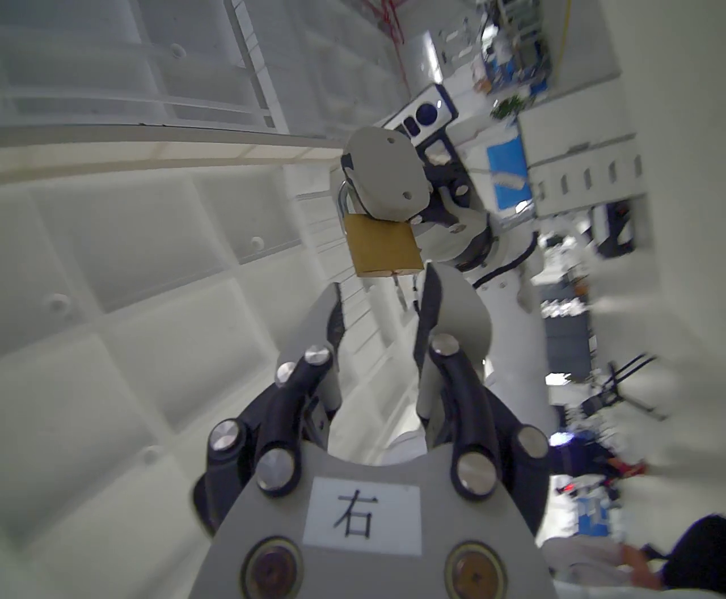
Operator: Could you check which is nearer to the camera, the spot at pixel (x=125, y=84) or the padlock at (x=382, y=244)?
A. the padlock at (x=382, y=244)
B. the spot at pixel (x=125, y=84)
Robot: A
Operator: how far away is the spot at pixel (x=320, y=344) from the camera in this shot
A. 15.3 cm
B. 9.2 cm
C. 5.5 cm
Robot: B
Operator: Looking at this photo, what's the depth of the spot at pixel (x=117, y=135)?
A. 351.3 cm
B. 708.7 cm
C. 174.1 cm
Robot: C
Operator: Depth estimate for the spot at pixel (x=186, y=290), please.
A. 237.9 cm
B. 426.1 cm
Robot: A
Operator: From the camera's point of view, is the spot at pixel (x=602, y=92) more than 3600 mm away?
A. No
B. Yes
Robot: A
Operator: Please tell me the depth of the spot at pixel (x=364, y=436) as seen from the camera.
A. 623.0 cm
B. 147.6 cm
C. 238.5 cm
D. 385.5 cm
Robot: D
